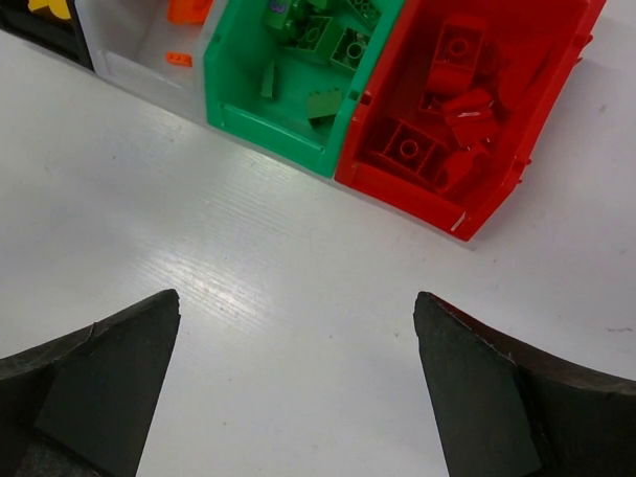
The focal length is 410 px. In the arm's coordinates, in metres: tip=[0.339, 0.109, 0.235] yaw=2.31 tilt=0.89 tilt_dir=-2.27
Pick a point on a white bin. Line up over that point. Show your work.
White bin: pixel (130, 36)
Going straight down, the gripper lands at: (348, 270)
Gap right in the picture ~ -0.198 m
Gap up in the picture ~ 0.217 m
Picture right, in the arm's axes = (cos(yaw), sin(yaw)) = (cos(2.31), sin(2.31)) = (-0.674, 0.739)
Picture up, in the arm's axes = (-sin(yaw), cos(yaw)) = (-0.739, -0.674)
Move = gap right * picture right + gap up * picture up = -0.198 * (-0.674, 0.739) + 0.217 * (-0.739, -0.674) = (-0.027, -0.293) m
Goal = tip + move = (0.339, 0.109) + (-0.027, -0.293) = (0.312, -0.184) m
Distance to move = sqrt((-0.027)**2 + (-0.293)**2) = 0.294 m
Already lined up (within 0.02 m)? 0.294 >= 0.02, so no
